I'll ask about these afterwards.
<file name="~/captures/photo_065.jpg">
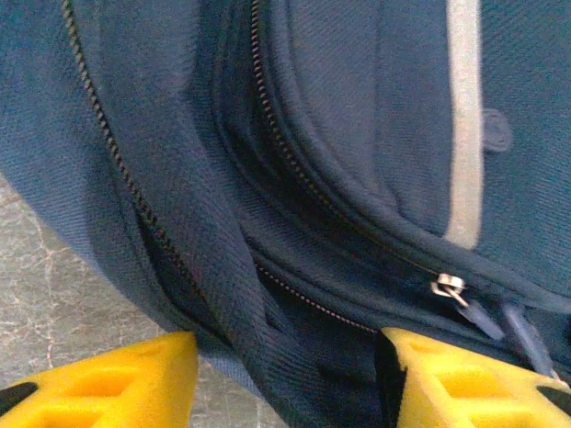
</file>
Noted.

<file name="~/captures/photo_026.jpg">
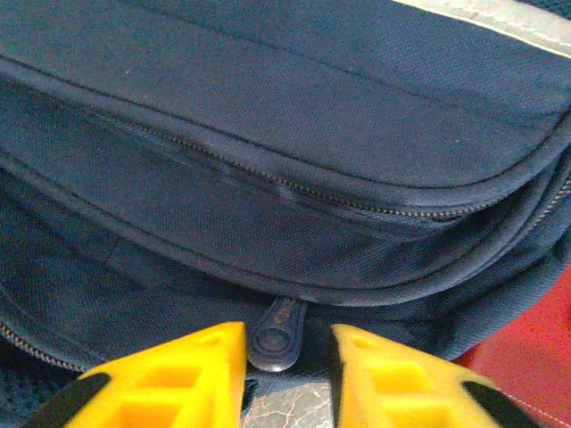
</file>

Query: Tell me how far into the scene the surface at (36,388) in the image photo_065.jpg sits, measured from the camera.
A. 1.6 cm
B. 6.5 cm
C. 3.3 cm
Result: B.
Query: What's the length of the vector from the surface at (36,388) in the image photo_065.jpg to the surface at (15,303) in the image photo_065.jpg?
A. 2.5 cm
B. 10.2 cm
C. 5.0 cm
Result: C.
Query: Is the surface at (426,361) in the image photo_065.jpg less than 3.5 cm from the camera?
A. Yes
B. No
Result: B.
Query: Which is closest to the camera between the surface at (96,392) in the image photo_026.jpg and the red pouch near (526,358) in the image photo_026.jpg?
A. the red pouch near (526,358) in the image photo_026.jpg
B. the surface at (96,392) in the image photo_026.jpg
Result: B.
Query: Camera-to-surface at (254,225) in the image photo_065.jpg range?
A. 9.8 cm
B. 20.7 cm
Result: A.
